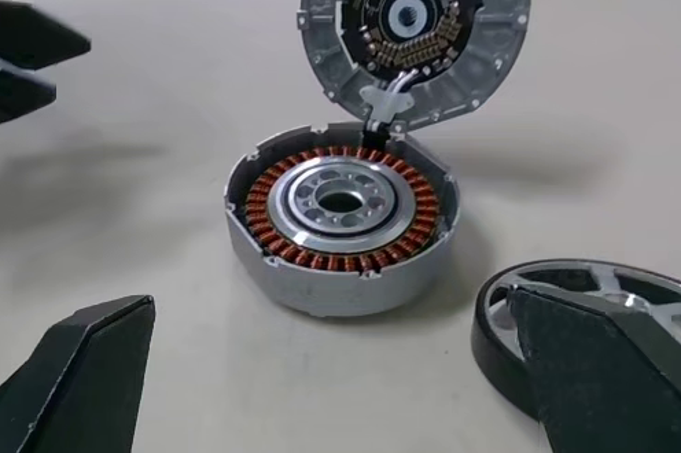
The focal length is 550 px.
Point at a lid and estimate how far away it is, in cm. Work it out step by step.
Position in the image: (415, 13)
Opposite edges: (298, 26), (526, 26)
Span in pixels = 526 - 298 = 228 px
True span ≈ 9.1 cm
Depth = focal length · true span / span in pixels = 550 · 9.1 / 228 = 22.0 cm
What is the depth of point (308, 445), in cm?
17.2
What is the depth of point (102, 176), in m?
0.28
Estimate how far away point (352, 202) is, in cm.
22.1
